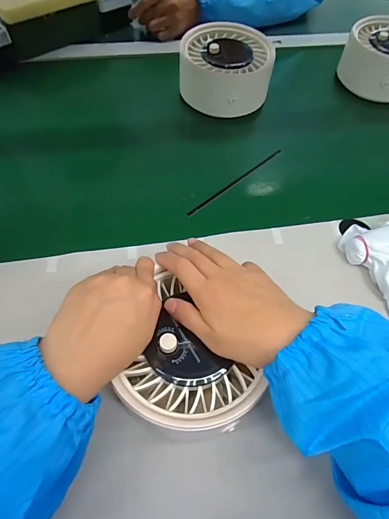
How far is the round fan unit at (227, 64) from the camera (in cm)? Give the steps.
Edges: (179, 68), (273, 68)
Real span ≈ 14.6 cm
Span in the image = 273 - 179 = 94 px
Focal length ≈ 350 px
Depth = focal length · real span / span in the image = 350 · 14.6 / 94 = 54.4 cm
